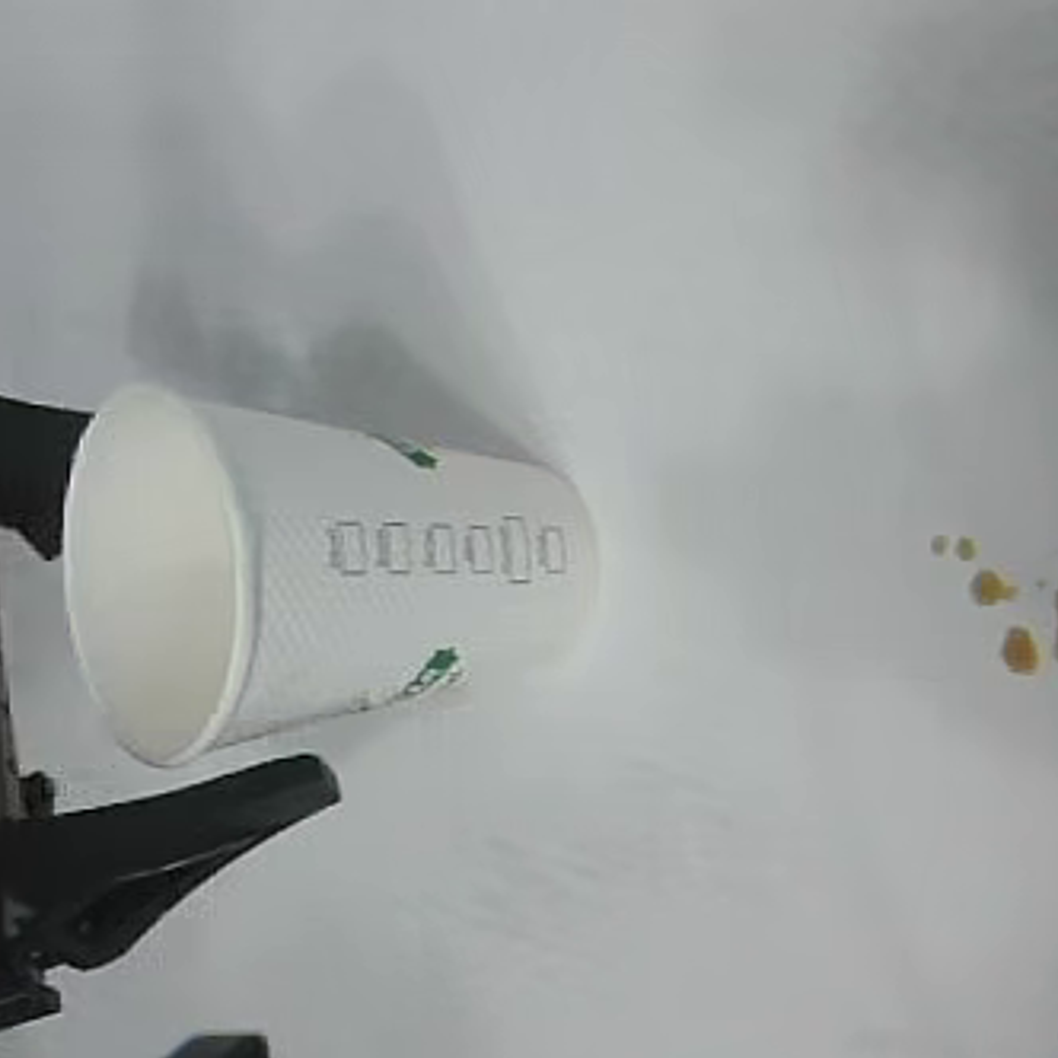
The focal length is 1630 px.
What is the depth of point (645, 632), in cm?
39.8
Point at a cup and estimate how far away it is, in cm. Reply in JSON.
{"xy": [275, 572], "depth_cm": 32.4}
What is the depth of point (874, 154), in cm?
34.2
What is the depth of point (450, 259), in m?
0.441
